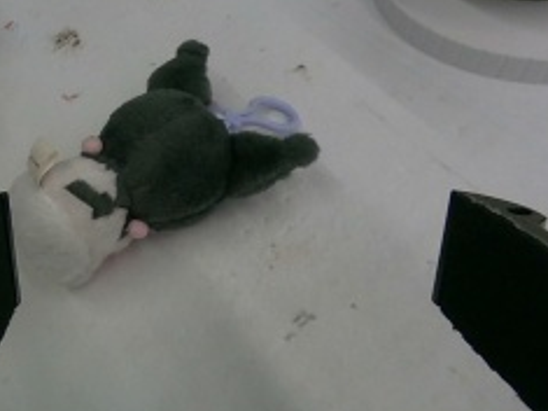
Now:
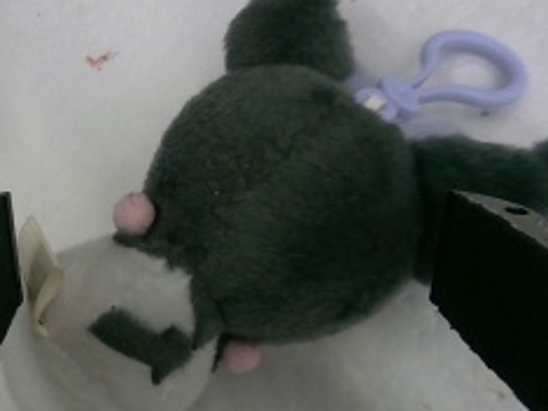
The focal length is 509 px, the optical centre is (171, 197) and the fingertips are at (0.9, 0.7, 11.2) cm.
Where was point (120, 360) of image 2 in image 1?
[78, 202]
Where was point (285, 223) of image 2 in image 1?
[165, 148]
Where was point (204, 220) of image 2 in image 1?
[126, 146]
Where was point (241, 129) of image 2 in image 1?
[148, 108]
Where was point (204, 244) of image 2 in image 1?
[125, 158]
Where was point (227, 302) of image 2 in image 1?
[133, 188]
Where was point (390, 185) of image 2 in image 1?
[212, 138]
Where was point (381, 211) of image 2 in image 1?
[208, 149]
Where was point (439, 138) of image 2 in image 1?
[243, 132]
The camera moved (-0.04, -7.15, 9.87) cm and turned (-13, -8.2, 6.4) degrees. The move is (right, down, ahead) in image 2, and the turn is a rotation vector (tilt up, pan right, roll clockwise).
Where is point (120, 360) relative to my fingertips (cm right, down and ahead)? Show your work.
Same point in image 1: (78, 202)
Lens distortion: small
Without the rotation = (78, 202) rotated by (13, 8.2, -6.4) degrees = (145, 92)
Parallax in y = 92 - 360 = -268 px
Pixels from centre = 92 - 197 = -105 px
Depth = (focal length * move down - pixels from centre * move ahead) / parallax = (509 * (-7.15) - (-105) * 9.87) / (-268) = (-3639.35 - (-1036.35)) / (-268) = -2603 / (-268) = 9.7 cm
Right of the camera = (x - centre x) * depth / focal length = (120 - 171) * 9.7 / 509 = -1.0 cm
Down from the camera = (y - centre y) * depth / focal length = (360 - 197) * 9.7 / 509 = 3.1 cm
From the fingertips = (right, down, depth) - fingertips = (-1.0, 3.1, 9.7) - (0.9, 0.7, 11.2) = (-1.9, 2.4, -1.5) cm
Between the fingers? no
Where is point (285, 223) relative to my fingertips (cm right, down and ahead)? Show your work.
Same point in image 1: (165, 148)
Lens distortion: small
Without the rotation = (165, 148) rotated by (13, 8.2, -6.4) degrees = (227, 23)
Parallax in y = 23 - 223 = -200 px
Pixels from centre = 23 - 197 = -174 px
Depth = (focal length * move down - pixels from centre * move ahead) / parallax = (509 * (-7.15) - (-174) * 9.87) / (-200) = (-3639.35 - (-1717.38)) / (-200) = -1921.97 / (-200) = 9.6 cm
Right of the camera = (x - centre x) * depth / focal length = (285 - 171) * 9.6 / 509 = 2.2 cm
Down from the camera = (y - centre y) * depth / focal length = (223 - 197) * 9.6 / 509 = 0.5 cm
From the fingertips = (right, down, depth) - fingertips = (2.2, 0.5, 9.6) - (0.9, 0.7, 11.2) = (1.3, -0.2, -1.6) cm
Between the fingers? yes
